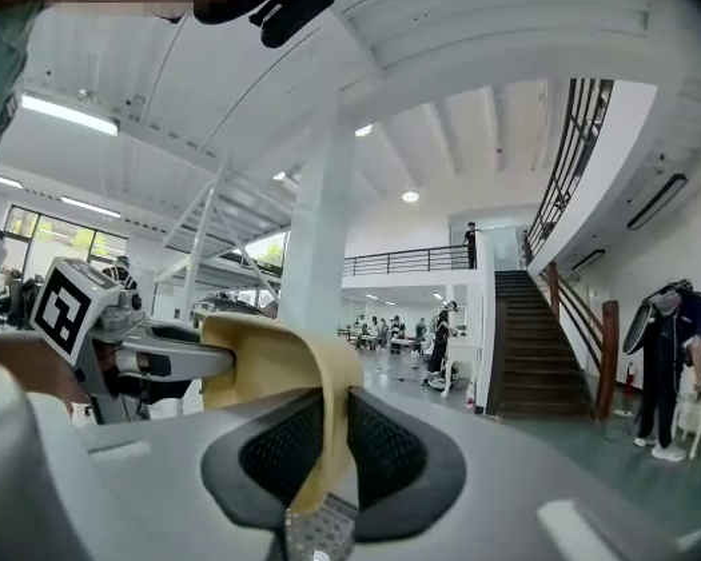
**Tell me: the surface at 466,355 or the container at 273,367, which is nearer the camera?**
the container at 273,367

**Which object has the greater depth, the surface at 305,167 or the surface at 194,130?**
the surface at 194,130

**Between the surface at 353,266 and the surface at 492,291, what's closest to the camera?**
the surface at 492,291

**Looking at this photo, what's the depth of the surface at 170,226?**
~12.1 ft

